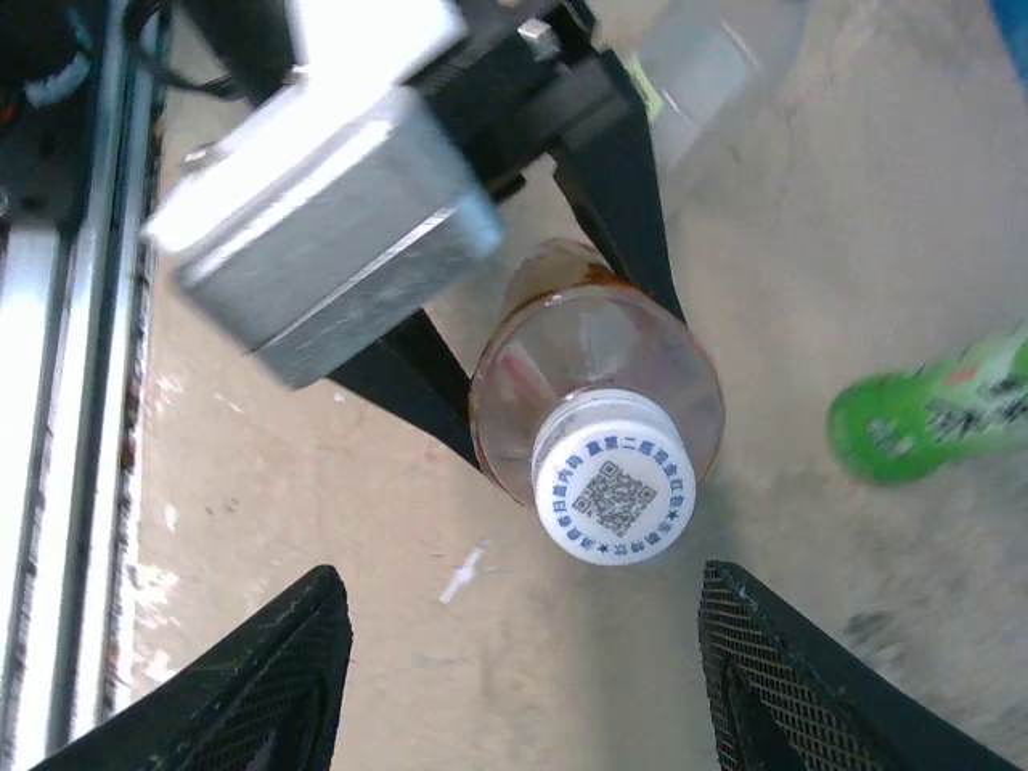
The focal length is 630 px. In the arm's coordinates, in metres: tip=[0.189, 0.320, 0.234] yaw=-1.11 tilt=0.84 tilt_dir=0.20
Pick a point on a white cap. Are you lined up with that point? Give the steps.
White cap: pixel (612, 466)
Where the gripper would land if lowered straight down: (396, 593)
Error right in the image ~ 0.017 m
Error up in the image ~ 0.022 m
Image right, in the arm's axes = (cos(yaw), sin(yaw)) = (cos(-1.11), sin(-1.11)) = (0.445, -0.896)
Image up, in the arm's axes = (-sin(yaw), cos(yaw)) = (0.896, 0.445)
Move = error right * image right + error up * image up = 0.017 * (0.445, -0.896) + 0.022 * (0.896, 0.445) = (0.027, -0.005) m
New position = tip + move = (0.189, 0.320) + (0.027, -0.005) = (0.216, 0.315) m
Distance to move = sqrt(0.027**2 + (-0.005)**2) = 0.027 m
Lined up (within 0.02 m)? 0.027 >= 0.02, so no
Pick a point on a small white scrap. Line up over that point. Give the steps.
Small white scrap: pixel (461, 577)
Where the gripper would land if lowered straight down: (396, 593)
Error right in the image ~ 0.032 m
Error up in the image ~ 0.008 m
Image right, in the arm's axes = (cos(yaw), sin(yaw)) = (cos(-1.11), sin(-1.11)) = (0.445, -0.896)
Image up, in the arm's axes = (-sin(yaw), cos(yaw)) = (0.896, 0.445)
Move = error right * image right + error up * image up = 0.032 * (0.445, -0.896) + 0.008 * (0.896, 0.445) = (0.021, -0.025) m
New position = tip + move = (0.189, 0.320) + (0.021, -0.025) = (0.210, 0.295) m
Distance to move = sqrt(0.021**2 + (-0.025)**2) = 0.033 m
Already lined up (within 0.02 m)? 0.033 >= 0.02, so no
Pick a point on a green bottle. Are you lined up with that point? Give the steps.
Green bottle: pixel (897, 424)
Where the gripper would land if lowered straight down: (396, 593)
Error right in the image ~ 0.269 m
Error up in the image ~ 0.089 m
Image right, in the arm's axes = (cos(yaw), sin(yaw)) = (cos(-1.11), sin(-1.11)) = (0.445, -0.896)
Image up, in the arm's axes = (-sin(yaw), cos(yaw)) = (0.896, 0.445)
Move = error right * image right + error up * image up = 0.269 * (0.445, -0.896) + 0.089 * (0.896, 0.445) = (0.199, -0.201) m
New position = tip + move = (0.189, 0.320) + (0.199, -0.201) = (0.388, 0.119) m
Distance to move = sqrt(0.199**2 + (-0.201)**2) = 0.283 m
Lined up (within 0.02 m)? 0.283 >= 0.02, so no
